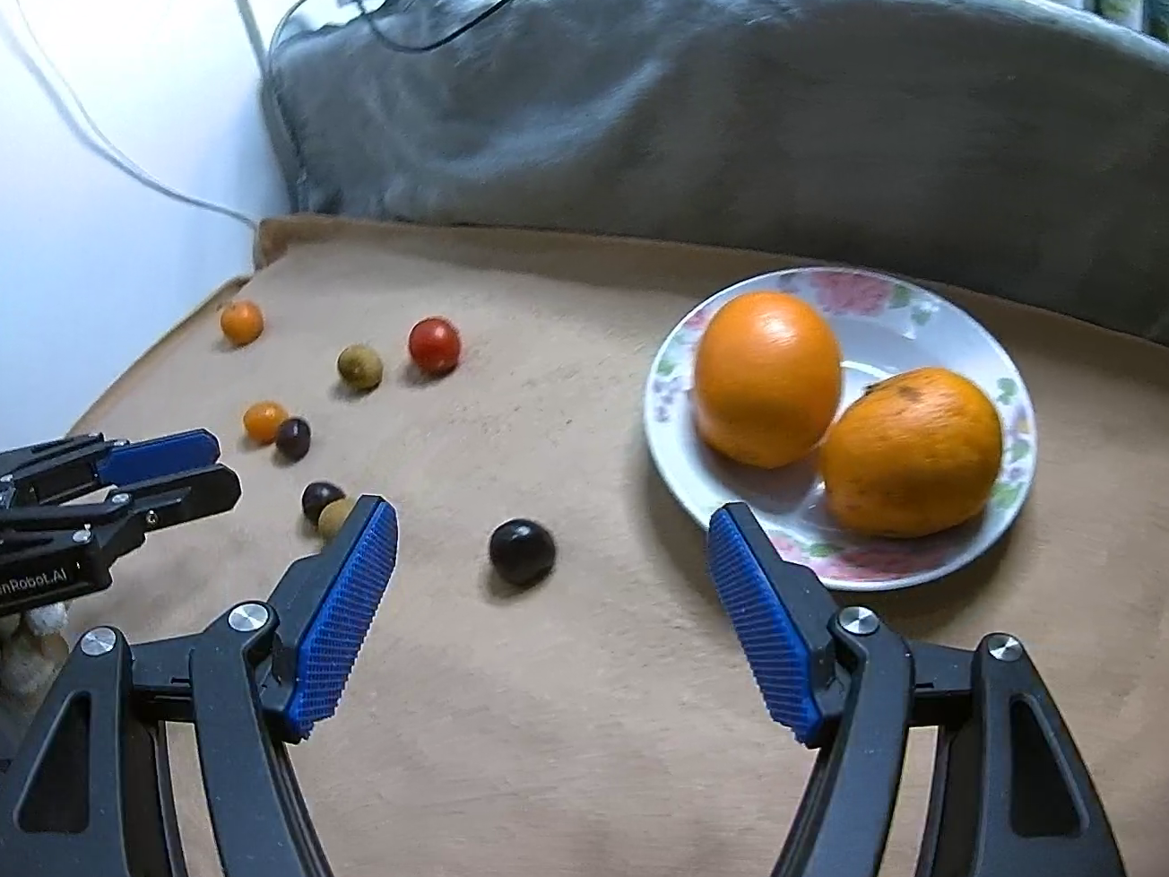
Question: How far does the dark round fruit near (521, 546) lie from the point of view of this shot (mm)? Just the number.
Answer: 205

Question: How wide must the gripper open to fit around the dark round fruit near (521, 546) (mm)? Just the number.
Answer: 26

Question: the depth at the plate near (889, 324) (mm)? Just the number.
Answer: 246

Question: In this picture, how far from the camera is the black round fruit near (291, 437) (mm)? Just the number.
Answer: 290

